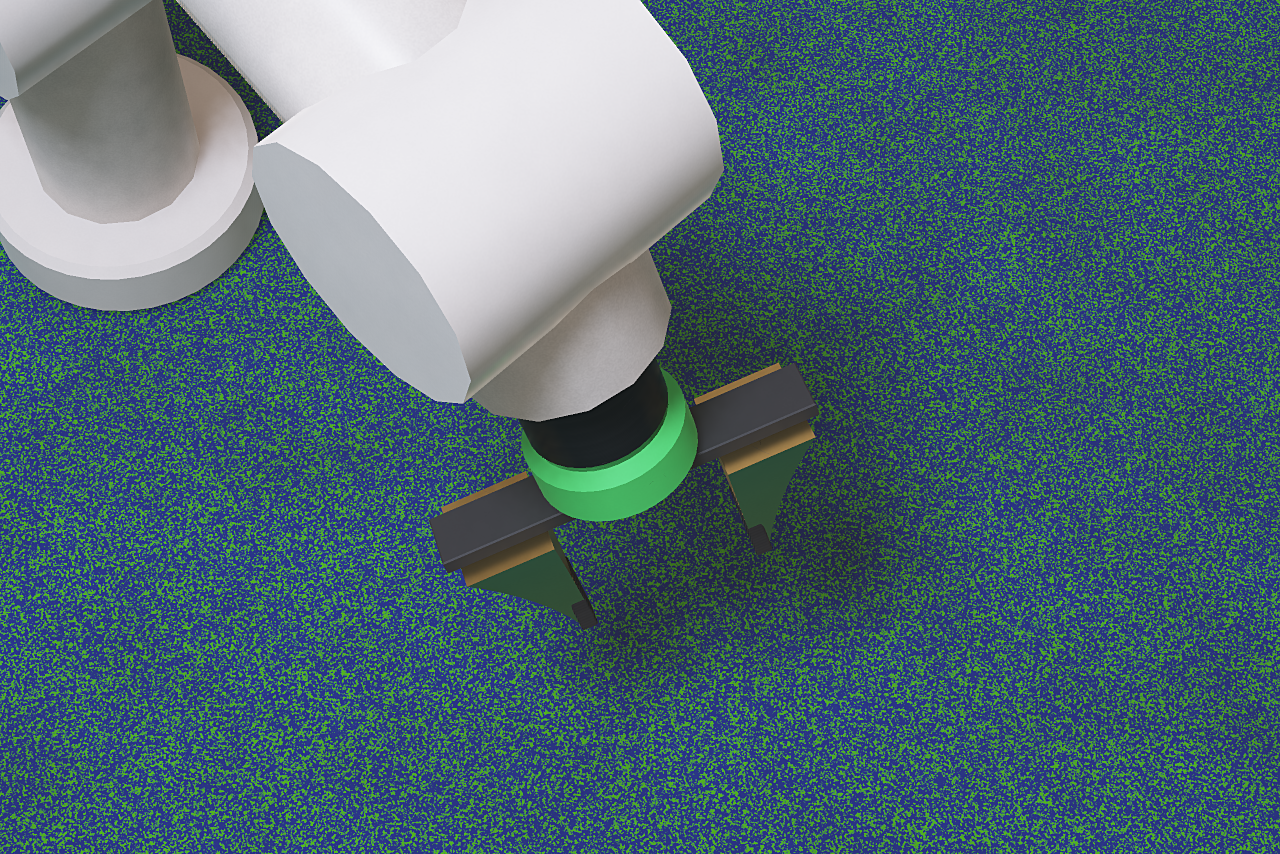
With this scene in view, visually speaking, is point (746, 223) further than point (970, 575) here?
Yes

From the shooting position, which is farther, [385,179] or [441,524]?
[441,524]

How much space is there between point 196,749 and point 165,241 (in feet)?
0.714

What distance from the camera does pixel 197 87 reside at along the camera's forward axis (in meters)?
1.018

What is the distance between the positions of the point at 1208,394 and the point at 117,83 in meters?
0.477

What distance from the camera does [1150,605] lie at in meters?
0.959

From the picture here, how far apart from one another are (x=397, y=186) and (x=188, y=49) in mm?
497

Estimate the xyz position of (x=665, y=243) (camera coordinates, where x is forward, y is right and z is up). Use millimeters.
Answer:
(1030, 11, 82)

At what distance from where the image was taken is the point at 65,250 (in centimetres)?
97.9

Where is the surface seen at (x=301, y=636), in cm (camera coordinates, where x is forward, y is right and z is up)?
(94.2, -13.8, -8.5)

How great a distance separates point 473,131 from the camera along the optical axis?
615mm

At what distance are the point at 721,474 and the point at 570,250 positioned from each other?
1.175 feet

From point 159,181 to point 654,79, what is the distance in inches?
15.59

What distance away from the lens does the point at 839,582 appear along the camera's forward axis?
959 millimetres

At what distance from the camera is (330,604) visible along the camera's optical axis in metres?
0.949

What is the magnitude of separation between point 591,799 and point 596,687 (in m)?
0.047

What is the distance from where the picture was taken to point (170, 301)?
1.004 metres

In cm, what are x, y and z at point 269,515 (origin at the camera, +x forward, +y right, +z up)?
(96.6, -15.5, -3.7)

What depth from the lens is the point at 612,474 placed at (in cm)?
72.8

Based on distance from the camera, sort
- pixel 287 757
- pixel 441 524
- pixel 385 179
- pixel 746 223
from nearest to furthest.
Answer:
pixel 385 179 < pixel 441 524 < pixel 287 757 < pixel 746 223

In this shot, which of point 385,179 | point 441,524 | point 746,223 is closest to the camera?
point 385,179

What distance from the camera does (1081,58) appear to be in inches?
42.56
